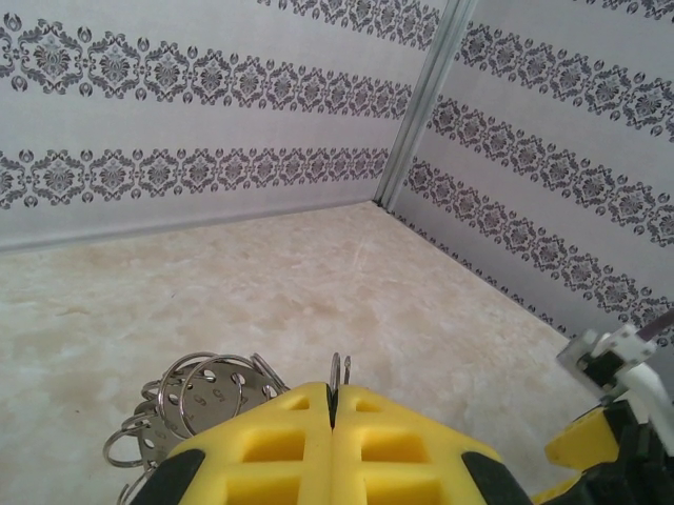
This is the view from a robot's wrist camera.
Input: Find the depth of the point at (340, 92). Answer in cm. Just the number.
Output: 70.4
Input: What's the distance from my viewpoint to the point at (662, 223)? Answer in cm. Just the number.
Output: 60.7
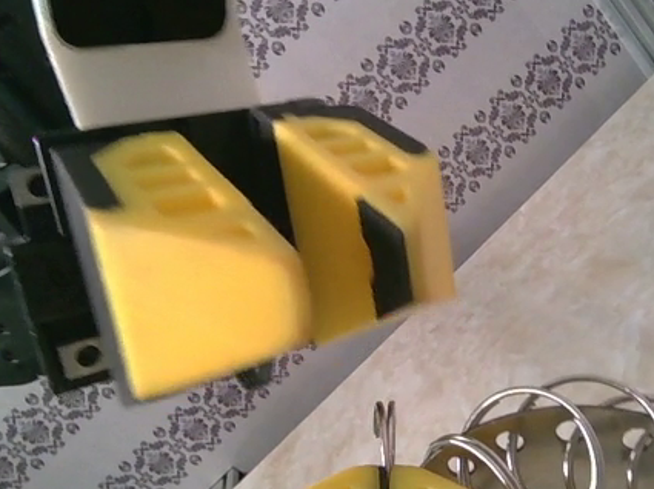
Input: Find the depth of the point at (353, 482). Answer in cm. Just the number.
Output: 8.3
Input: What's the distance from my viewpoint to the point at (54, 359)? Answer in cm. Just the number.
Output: 15.8
